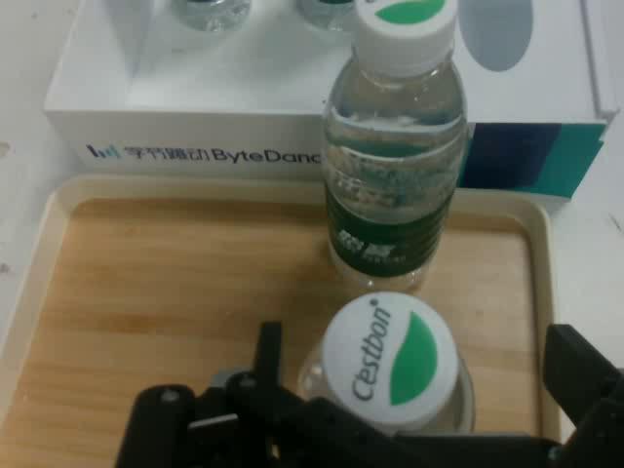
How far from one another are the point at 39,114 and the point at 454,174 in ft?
1.027

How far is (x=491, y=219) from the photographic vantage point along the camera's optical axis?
0.359 meters

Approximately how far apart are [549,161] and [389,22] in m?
0.181

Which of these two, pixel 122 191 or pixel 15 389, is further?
pixel 122 191

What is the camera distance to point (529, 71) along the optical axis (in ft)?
1.299

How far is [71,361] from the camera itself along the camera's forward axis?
1.111ft

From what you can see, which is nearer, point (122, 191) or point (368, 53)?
point (368, 53)

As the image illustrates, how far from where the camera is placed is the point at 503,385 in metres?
0.315

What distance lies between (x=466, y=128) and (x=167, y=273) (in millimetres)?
200

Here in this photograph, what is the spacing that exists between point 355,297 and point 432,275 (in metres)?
0.048

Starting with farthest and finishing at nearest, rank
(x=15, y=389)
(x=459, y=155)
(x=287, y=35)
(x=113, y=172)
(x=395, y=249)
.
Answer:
1. (x=287, y=35)
2. (x=113, y=172)
3. (x=15, y=389)
4. (x=395, y=249)
5. (x=459, y=155)

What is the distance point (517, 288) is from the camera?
13.32 inches

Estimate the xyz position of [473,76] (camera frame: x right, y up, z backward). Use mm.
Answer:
(108, 106, -400)

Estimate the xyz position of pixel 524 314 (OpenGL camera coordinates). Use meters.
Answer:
(0.118, -0.045, -0.331)

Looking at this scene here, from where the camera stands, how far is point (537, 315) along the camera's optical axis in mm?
330

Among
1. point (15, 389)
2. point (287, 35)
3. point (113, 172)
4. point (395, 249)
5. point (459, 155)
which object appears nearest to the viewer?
point (459, 155)

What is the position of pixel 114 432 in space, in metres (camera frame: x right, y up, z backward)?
(-0.106, -0.107, -0.319)

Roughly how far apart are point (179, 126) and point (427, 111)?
0.157 m

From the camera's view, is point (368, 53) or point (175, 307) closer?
point (368, 53)

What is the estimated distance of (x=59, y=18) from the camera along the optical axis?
464 mm

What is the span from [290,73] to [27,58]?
0.202 metres

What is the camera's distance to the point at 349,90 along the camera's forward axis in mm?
230

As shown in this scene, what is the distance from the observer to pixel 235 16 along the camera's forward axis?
17.08 inches
